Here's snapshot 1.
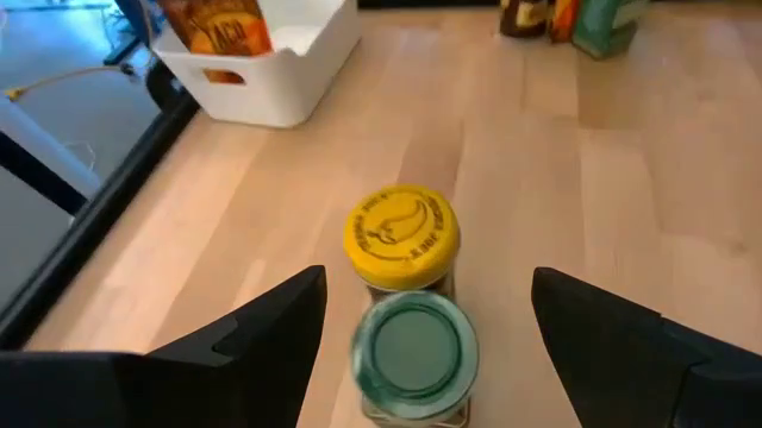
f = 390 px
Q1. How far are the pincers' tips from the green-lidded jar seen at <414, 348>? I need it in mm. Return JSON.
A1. {"estimate_mm": 35}

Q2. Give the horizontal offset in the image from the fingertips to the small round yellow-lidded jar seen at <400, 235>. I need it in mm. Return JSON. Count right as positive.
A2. {"right_mm": -4}

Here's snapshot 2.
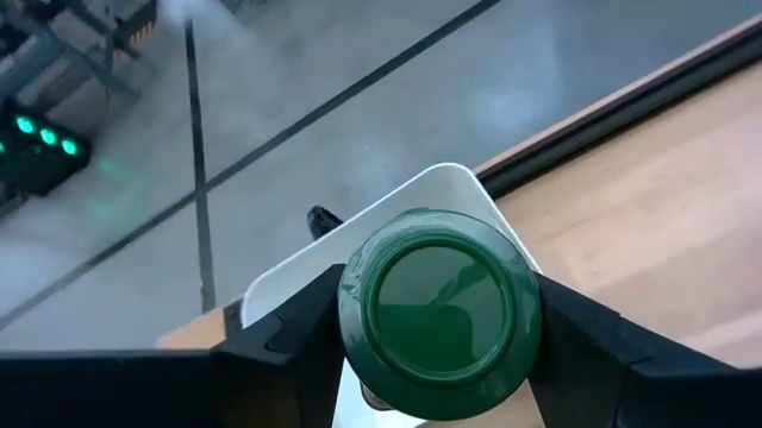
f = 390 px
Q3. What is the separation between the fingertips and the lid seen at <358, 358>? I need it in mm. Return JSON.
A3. {"estimate_mm": 35}

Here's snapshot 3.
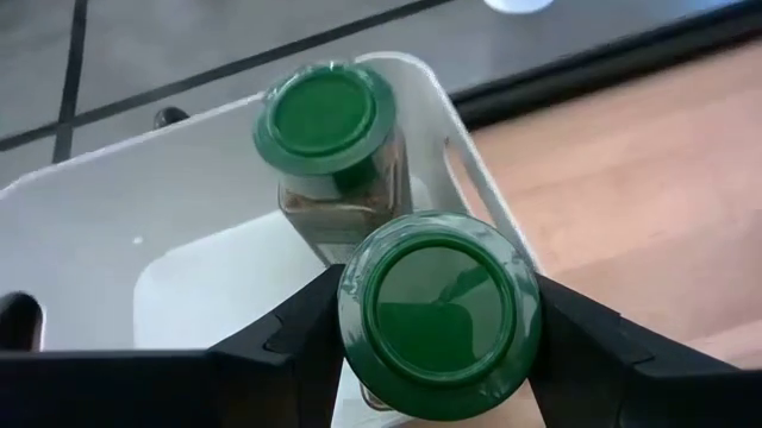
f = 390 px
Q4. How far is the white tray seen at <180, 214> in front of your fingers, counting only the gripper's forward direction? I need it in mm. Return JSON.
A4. {"estimate_mm": 99}

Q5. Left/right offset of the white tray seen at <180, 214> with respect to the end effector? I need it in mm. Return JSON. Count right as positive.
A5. {"right_mm": -121}

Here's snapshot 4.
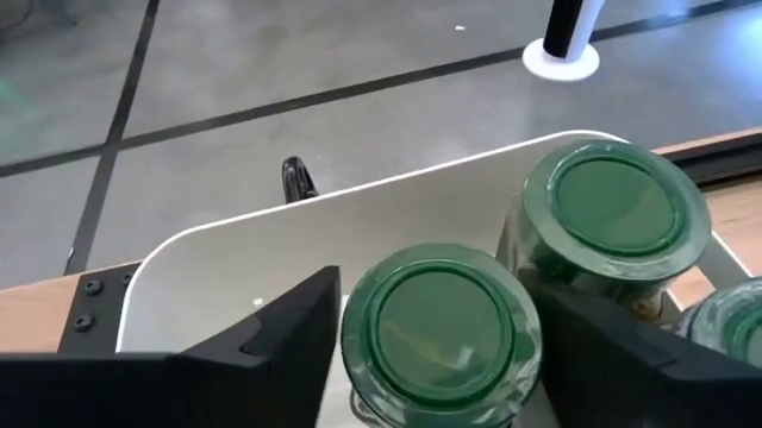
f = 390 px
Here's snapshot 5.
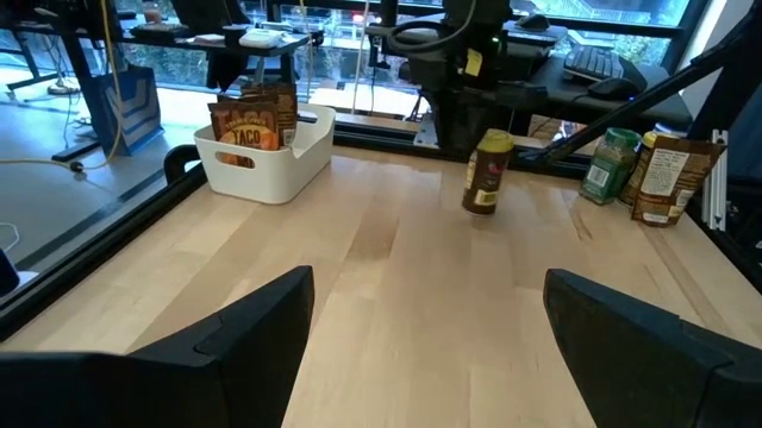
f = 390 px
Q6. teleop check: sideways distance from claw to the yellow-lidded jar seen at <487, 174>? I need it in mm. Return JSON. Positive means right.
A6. {"right_mm": 119}

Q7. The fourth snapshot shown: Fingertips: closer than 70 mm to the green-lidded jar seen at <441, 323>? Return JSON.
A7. {"estimate": true}

